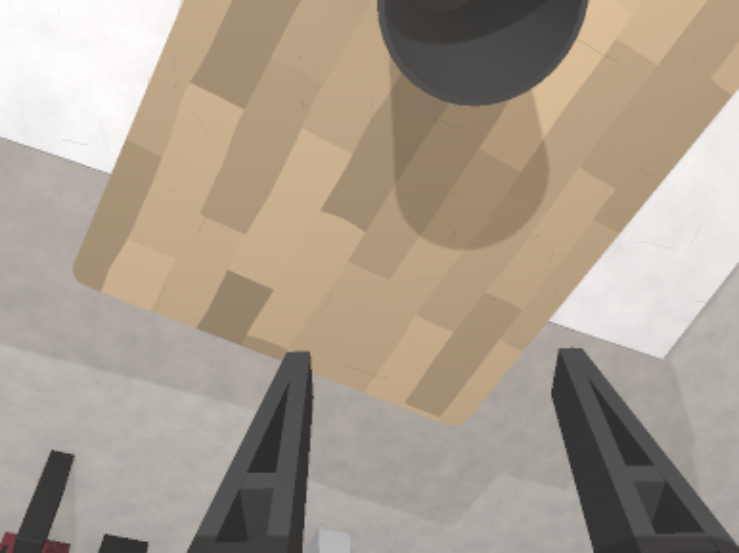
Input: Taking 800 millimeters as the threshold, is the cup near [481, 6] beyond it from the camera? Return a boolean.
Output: false
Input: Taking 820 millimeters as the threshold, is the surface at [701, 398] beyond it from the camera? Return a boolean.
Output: true
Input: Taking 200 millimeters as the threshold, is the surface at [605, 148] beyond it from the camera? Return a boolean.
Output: true
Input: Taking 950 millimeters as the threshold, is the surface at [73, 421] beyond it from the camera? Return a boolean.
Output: true
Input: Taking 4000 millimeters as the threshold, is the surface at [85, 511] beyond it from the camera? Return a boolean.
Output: false
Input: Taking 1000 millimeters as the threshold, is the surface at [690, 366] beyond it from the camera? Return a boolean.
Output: true
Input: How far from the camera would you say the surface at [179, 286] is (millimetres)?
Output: around 496 millimeters
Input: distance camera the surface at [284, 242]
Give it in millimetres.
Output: around 483 millimeters
